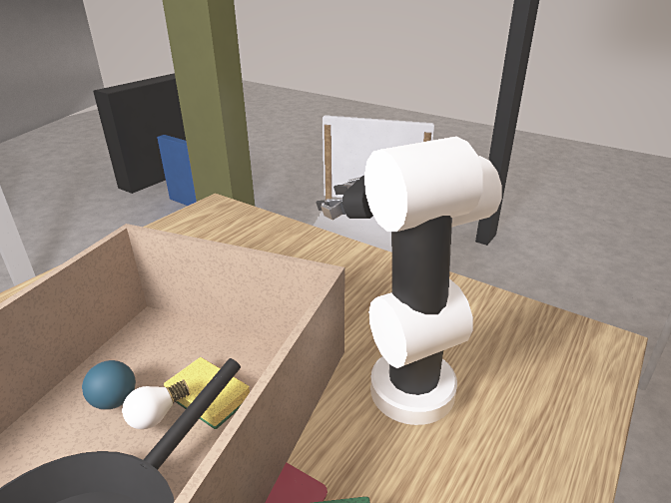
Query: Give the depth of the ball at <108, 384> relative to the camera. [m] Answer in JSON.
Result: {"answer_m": 0.698}
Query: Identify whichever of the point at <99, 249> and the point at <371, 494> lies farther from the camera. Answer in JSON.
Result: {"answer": "point at <99, 249>"}
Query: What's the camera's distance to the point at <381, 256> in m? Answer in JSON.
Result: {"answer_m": 1.089}
